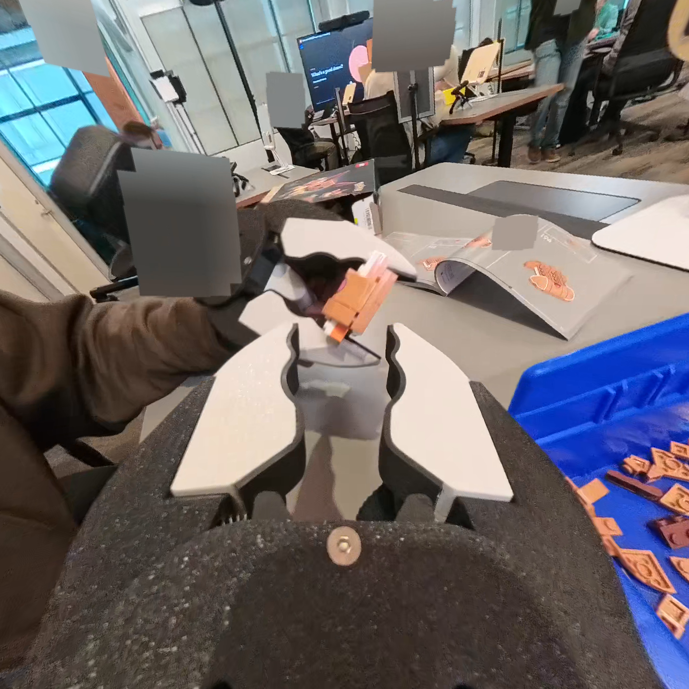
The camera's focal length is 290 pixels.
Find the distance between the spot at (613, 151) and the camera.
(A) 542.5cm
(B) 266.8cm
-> B
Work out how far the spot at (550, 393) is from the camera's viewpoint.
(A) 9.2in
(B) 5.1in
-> B
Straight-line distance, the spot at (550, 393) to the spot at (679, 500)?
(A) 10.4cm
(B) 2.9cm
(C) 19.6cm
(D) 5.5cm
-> A
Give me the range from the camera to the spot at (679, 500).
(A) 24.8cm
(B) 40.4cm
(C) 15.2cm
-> C
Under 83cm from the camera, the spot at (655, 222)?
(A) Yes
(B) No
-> A
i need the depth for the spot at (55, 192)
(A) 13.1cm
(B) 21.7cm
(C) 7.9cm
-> A
